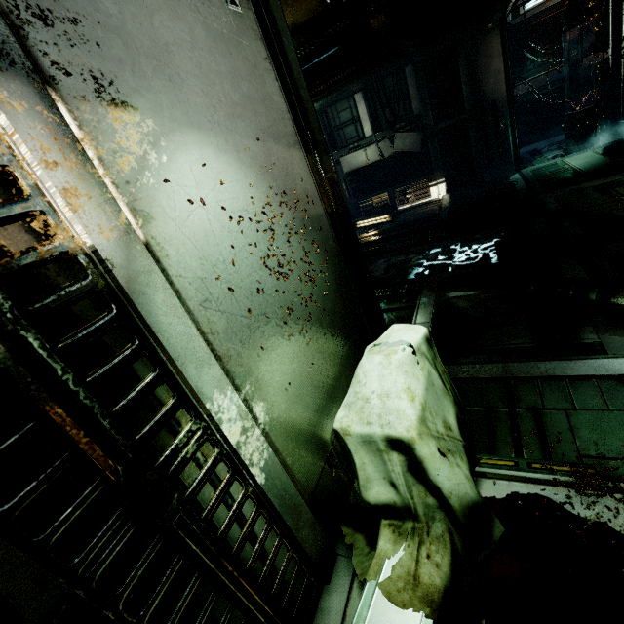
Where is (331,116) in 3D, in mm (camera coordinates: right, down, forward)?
(756, -7391, 11797)

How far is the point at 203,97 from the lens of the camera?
148 cm

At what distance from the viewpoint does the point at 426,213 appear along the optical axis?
10680 millimetres

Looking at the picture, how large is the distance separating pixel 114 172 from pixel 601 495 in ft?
8.88

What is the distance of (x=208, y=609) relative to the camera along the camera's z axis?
1154 millimetres

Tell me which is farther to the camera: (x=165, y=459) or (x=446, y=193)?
(x=446, y=193)

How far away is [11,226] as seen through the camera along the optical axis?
0.82 m

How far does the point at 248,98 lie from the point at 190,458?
1878 mm

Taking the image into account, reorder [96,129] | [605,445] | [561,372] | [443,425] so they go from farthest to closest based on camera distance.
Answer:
[561,372] → [605,445] → [443,425] → [96,129]

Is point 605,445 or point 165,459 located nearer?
point 165,459

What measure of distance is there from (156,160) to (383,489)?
1839 millimetres

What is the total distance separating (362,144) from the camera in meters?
11.9

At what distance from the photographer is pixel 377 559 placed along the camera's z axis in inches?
59.9

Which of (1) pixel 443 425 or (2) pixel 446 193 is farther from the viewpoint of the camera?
(2) pixel 446 193

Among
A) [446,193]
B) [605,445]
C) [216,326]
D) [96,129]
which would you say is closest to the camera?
[96,129]

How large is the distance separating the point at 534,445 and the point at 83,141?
2.79 meters

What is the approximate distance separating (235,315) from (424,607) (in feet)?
4.87

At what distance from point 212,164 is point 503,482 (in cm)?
242

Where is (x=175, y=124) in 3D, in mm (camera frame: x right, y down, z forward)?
(-579, -793, 1318)

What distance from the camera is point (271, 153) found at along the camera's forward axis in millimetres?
1919

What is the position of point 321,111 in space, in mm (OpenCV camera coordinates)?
(349, -7546, 11750)

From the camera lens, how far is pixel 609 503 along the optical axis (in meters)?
1.62

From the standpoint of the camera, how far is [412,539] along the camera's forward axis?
4.96 ft
